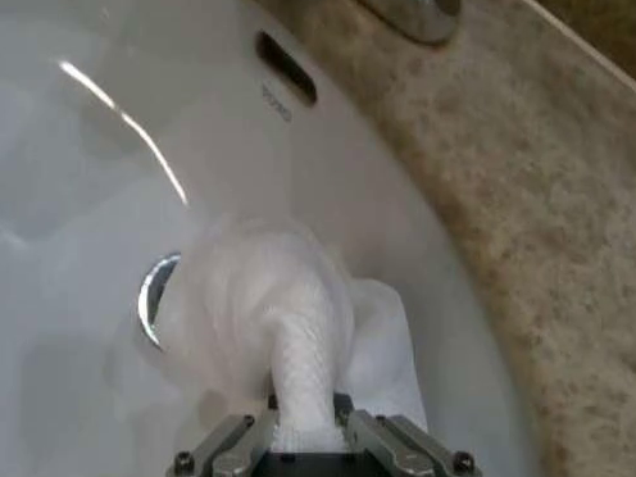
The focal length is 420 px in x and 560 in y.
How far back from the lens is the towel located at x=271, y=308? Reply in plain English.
The towel located at x=271, y=308 appears at a camera distance of 18.1 centimetres.
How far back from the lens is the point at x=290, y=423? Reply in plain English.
The point at x=290, y=423 appears at a camera distance of 15.9 centimetres.
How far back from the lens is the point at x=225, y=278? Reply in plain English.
The point at x=225, y=278 appears at a camera distance of 19.7 centimetres.
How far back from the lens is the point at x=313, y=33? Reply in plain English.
The point at x=313, y=33 appears at a camera distance of 24.0 centimetres.
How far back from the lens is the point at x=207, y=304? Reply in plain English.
The point at x=207, y=304 appears at a camera distance of 20.0 centimetres.
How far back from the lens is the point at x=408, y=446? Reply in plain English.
The point at x=408, y=446 appears at a camera distance of 14.4 centimetres.
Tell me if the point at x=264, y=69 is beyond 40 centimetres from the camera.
No.
